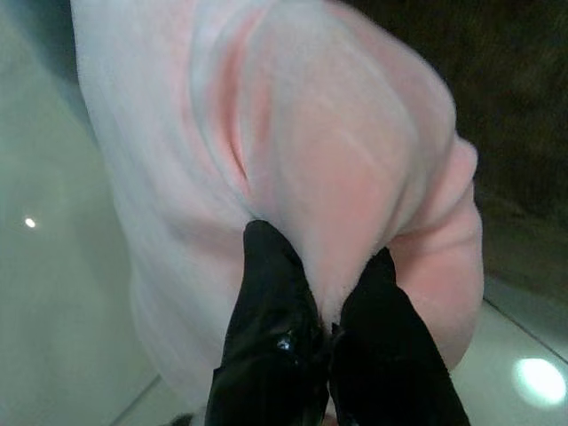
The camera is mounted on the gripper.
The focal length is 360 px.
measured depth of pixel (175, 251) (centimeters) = 13.4
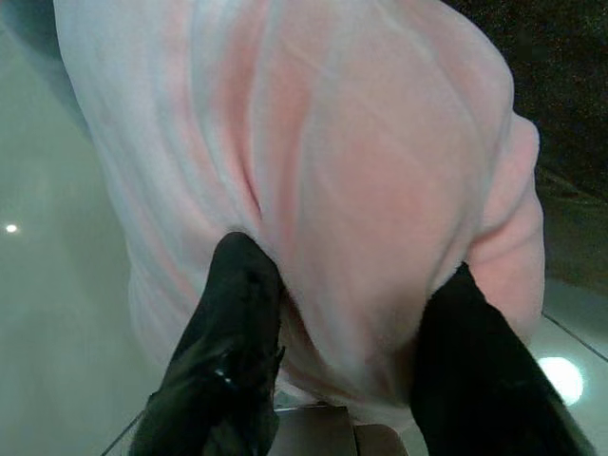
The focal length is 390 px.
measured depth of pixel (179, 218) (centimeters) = 10.0
